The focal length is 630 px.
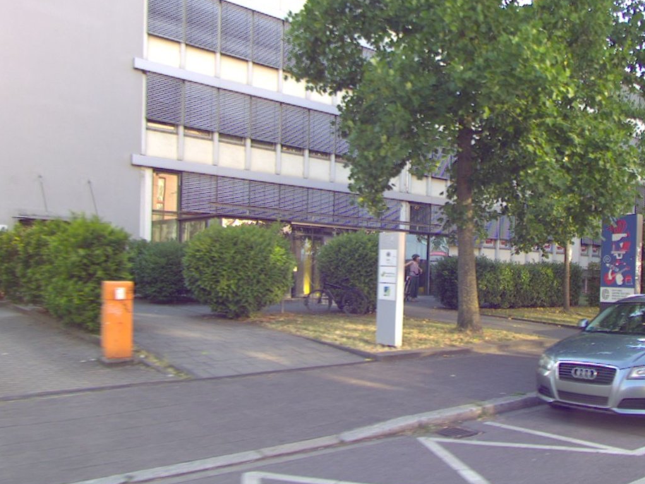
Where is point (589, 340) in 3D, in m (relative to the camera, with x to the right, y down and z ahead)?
(3.11, 1.09, 7.09)

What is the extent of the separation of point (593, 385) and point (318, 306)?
489 inches

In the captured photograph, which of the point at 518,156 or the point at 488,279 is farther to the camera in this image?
the point at 488,279

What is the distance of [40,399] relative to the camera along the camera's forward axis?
702cm

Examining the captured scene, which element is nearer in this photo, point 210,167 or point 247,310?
point 247,310

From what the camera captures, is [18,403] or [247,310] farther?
[247,310]

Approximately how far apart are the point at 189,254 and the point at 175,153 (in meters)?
10.8

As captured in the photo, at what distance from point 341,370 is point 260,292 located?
17.0 feet

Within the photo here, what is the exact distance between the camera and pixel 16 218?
20697 millimetres

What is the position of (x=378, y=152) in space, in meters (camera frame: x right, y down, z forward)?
(0.99, -1.51, 11.10)

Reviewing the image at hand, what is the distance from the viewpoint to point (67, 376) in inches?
325

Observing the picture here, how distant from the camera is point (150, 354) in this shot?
951 cm

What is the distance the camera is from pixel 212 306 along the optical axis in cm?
1425

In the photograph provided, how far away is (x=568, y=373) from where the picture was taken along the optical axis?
6797mm

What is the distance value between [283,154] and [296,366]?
18519 mm

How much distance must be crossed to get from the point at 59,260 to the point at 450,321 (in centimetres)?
884

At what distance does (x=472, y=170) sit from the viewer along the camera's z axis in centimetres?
1324

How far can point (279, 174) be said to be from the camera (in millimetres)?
26577

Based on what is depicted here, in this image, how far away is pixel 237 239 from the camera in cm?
1408

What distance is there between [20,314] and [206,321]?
178 inches

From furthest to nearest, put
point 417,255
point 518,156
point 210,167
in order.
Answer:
1. point 417,255
2. point 210,167
3. point 518,156

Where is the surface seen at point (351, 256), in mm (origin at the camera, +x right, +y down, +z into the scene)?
(795, 383, 16687)

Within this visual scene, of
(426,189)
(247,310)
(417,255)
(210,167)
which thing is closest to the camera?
(247,310)
